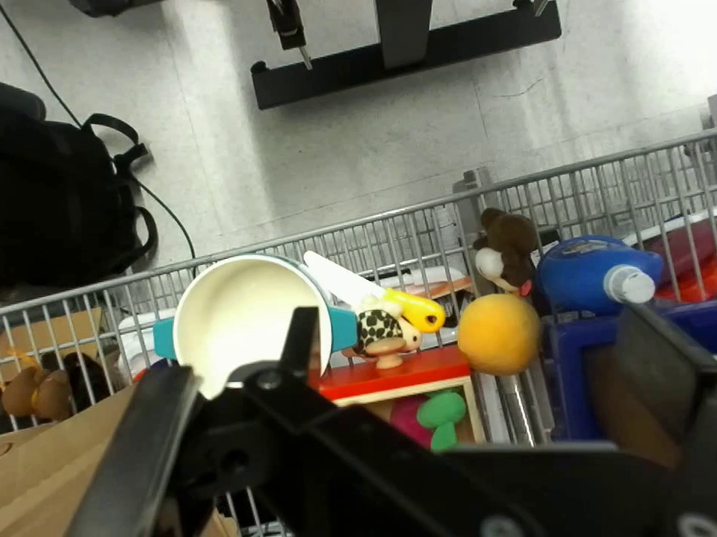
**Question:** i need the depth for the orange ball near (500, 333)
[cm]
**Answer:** 40.6

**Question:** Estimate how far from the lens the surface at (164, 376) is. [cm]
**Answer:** 11.3

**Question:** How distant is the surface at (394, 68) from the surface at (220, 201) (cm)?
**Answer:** 47.0

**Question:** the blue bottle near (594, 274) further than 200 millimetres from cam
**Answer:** Yes.

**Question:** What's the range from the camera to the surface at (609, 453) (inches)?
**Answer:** 3.7

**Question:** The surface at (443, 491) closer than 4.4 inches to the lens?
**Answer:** Yes.

